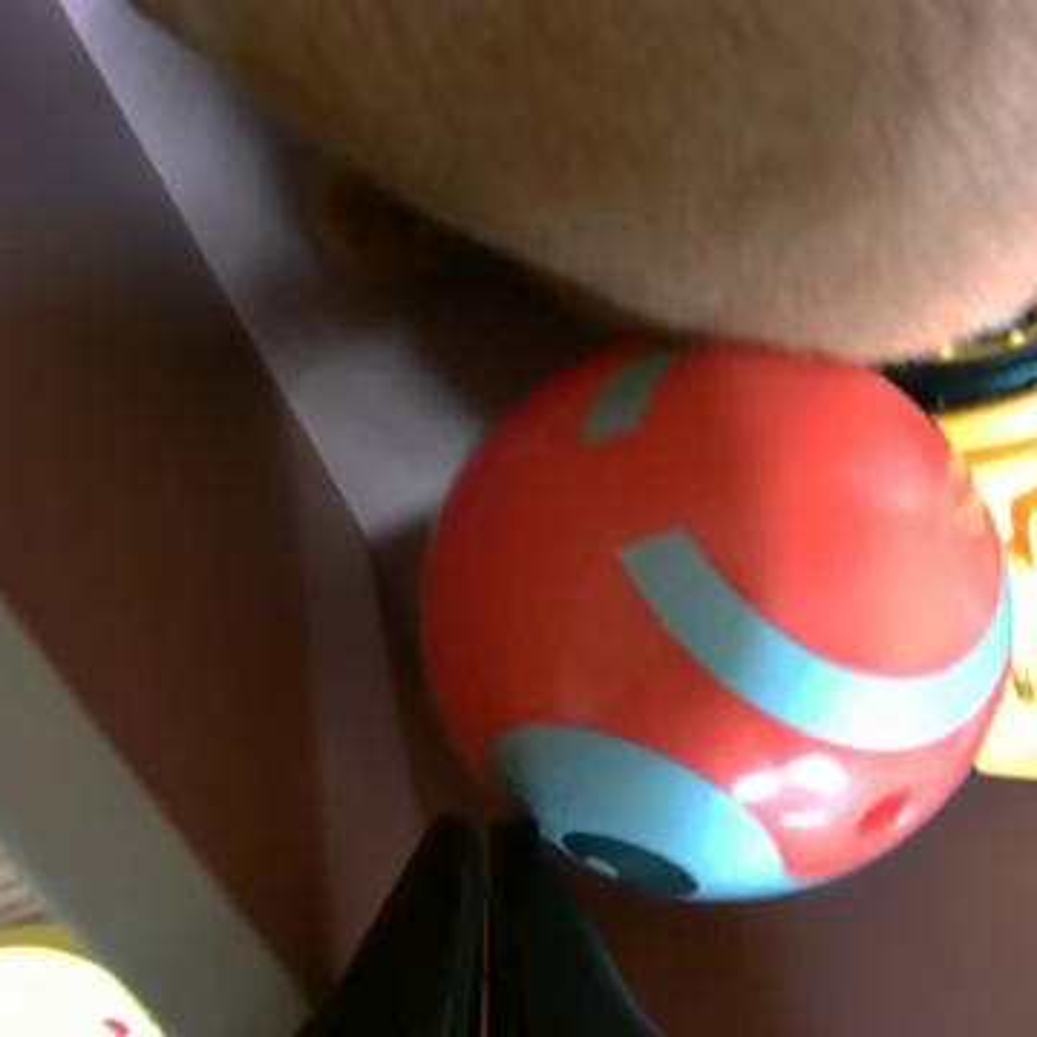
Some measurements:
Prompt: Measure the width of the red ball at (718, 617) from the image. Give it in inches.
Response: Around 2.1in.

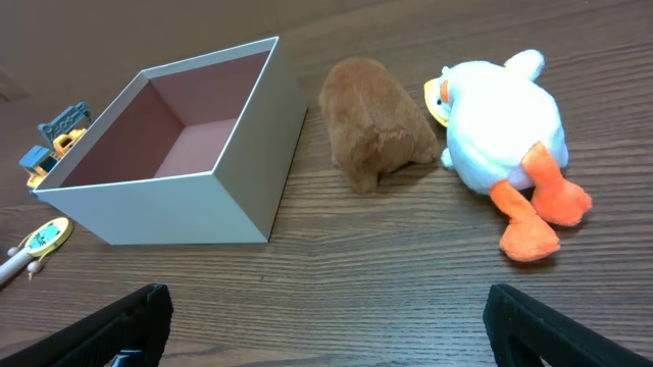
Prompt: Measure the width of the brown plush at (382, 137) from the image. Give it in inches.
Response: Around 2.7in.

